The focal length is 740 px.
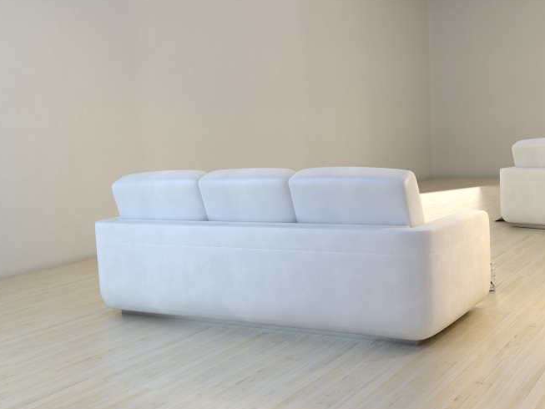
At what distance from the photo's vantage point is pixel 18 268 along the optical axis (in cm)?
610

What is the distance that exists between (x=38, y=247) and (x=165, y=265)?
8.22 feet

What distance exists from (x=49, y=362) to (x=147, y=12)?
458cm

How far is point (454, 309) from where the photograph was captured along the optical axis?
11.7 feet

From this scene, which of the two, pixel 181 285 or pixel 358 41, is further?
pixel 358 41

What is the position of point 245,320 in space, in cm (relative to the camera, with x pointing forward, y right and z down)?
(393, -14, 61)

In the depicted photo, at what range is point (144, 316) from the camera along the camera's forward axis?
4414 millimetres

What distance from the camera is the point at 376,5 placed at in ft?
38.9

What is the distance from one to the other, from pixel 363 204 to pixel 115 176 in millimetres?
3939

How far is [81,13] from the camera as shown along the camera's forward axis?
21.8 ft

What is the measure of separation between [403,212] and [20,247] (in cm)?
376

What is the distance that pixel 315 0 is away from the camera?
1016cm

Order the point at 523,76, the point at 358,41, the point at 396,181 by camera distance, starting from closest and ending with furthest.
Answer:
the point at 396,181, the point at 358,41, the point at 523,76

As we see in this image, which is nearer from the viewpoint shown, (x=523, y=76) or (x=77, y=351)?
(x=77, y=351)

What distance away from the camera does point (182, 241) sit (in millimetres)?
4064

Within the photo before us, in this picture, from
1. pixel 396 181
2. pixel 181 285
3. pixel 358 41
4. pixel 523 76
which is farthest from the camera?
pixel 523 76

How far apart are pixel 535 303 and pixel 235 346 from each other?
1755 mm

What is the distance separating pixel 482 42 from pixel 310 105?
16.1 ft

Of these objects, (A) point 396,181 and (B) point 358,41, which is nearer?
(A) point 396,181

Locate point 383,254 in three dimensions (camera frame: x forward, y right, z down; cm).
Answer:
(342, 52, 23)

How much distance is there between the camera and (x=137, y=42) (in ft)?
23.7

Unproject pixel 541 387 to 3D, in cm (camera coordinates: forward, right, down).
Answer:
(285, 105, 72)

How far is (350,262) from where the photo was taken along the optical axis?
3521mm
